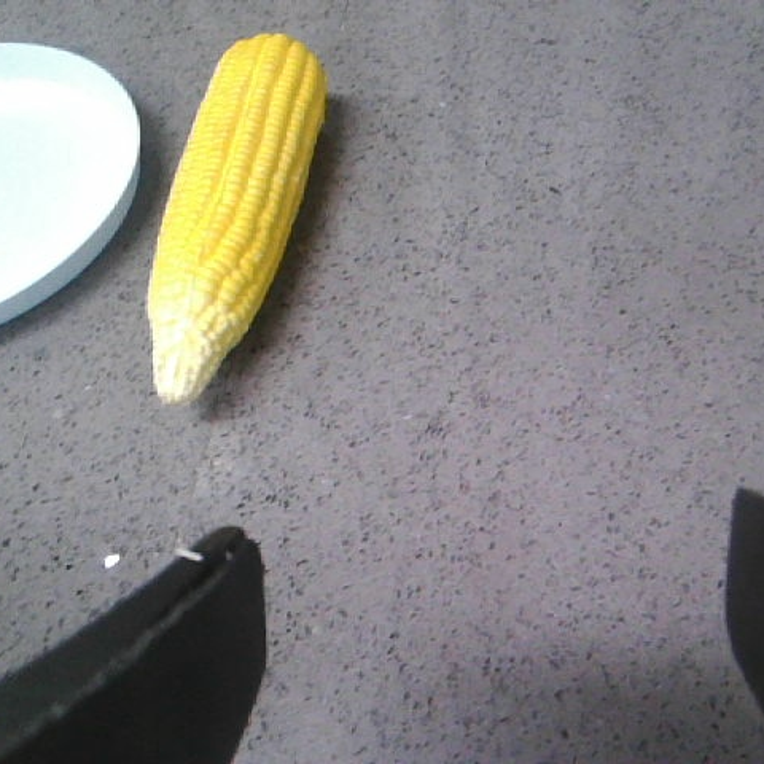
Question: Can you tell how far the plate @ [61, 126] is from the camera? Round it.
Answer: 15 inches

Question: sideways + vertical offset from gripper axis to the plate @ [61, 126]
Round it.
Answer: 8 inches left; 2 inches up

